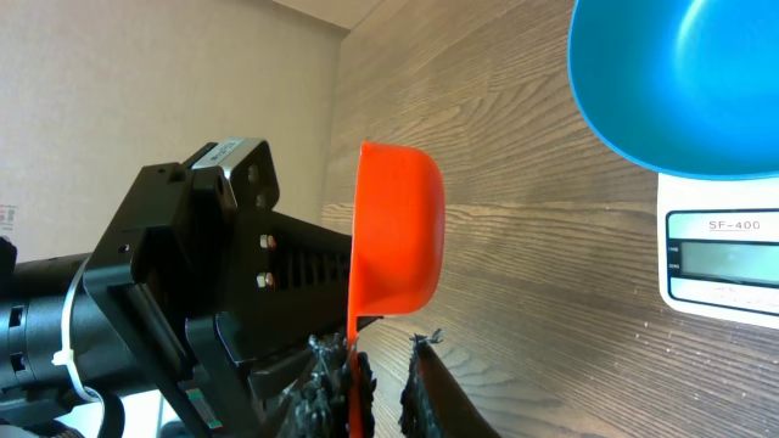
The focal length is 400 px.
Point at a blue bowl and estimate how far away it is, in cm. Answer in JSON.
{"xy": [674, 59], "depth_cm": 22.6}
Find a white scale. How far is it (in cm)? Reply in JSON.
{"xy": [718, 225], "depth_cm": 22.2}
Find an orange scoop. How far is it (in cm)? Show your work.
Position in the image: (398, 198)
Edge pixels: (393, 314), (403, 147)
Size in the image = sqrt((403 - 393)**2 + (314 - 147)**2) = 167 px
Real size ~ 5.6 cm
Distance = focal length * real size / size in the image = 400 * 5.6 / 167 = 13.4 cm
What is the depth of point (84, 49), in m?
0.64
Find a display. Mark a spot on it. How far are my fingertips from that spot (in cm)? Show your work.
Where the fingertips would meet: pixel (385, 362), depth ~ 9.5 cm
Display: pixel (734, 262), depth ~ 21.7 cm
Forward = object depth - fingertip depth = 21.7 - 9.5 = 12.2 cm
Right of the fingertips ~ 19.3 cm
Down from the fingertips ~ -1.0 cm
Straight-line distance = sqrt(forward**2 + right**2 + down**2) = sqrt(12.2**2 + 19.3**2 + (-1.0)**2) = 22.9 cm
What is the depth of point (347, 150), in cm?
77.9
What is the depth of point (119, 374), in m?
0.13
